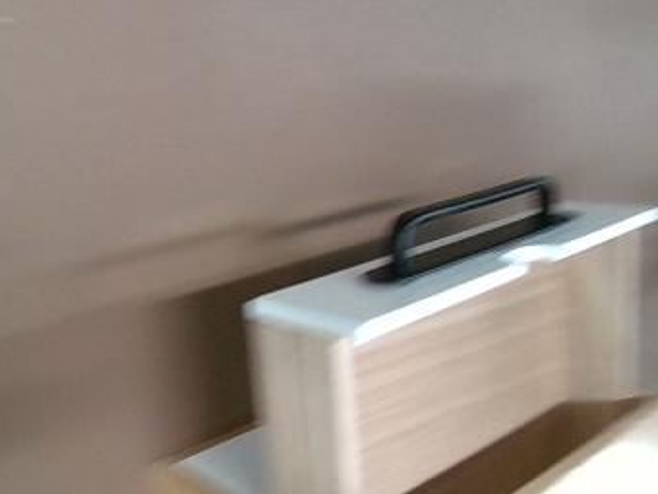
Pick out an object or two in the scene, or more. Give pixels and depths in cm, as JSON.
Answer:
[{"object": "drawer", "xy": [444, 374], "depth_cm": 57.7}]

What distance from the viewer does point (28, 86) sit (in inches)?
15.88

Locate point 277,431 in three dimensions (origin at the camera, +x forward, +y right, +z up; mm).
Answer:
(423, -30, -105)

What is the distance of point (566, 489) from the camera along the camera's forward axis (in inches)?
19.76

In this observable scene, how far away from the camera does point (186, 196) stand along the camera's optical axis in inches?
19.36

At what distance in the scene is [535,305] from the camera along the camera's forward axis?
25.70 inches

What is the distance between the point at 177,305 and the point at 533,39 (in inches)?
18.42

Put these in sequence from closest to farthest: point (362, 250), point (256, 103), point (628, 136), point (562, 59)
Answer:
point (256, 103), point (362, 250), point (562, 59), point (628, 136)

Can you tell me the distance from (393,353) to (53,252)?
24.4cm

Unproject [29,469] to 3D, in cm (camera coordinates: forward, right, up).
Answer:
(43.4, -18.2, -13.6)

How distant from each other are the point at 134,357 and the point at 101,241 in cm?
8.2

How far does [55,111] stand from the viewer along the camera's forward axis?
41.7 cm

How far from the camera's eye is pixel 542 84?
2.601ft

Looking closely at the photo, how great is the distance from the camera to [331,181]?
1.942ft

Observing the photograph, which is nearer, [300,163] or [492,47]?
[300,163]

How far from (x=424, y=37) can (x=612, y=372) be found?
1.063 ft

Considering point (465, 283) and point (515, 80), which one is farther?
point (515, 80)

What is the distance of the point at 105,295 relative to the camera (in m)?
0.456
